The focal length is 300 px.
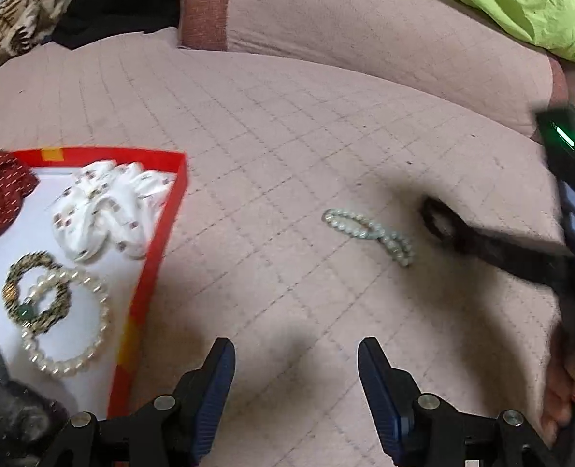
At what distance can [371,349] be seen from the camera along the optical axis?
0.094 meters

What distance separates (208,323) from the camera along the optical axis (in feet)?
0.542

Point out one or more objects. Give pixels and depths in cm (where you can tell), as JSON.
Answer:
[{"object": "gold beaded bracelet", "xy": [11, 292]}, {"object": "red-rimmed tray", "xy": [162, 230], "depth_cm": 17.4}, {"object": "pink bolster", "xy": [372, 36], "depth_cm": 39.0}, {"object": "pale green bead bracelet", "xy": [367, 232]}, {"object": "white pearl bracelet", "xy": [73, 322]}]

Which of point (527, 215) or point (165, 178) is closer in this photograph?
point (165, 178)

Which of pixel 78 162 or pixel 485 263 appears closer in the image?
pixel 78 162

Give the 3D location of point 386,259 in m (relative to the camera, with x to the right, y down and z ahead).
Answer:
(0.074, 0.018, 0.212)

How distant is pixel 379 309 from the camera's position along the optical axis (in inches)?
7.39

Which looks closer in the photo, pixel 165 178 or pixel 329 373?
pixel 329 373

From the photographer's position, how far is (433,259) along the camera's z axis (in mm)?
219

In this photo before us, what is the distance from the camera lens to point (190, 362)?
15.0cm

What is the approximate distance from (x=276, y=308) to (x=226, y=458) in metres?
0.094

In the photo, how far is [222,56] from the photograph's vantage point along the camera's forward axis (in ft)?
1.255

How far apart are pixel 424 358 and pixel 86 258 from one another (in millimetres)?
225

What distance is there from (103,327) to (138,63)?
39.4 cm

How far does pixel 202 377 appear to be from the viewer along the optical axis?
0.266ft

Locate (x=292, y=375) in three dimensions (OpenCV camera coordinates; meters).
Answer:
(0.002, 0.080, 0.154)

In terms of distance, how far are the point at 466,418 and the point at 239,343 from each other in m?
0.129

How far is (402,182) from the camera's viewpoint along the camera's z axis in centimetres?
26.3
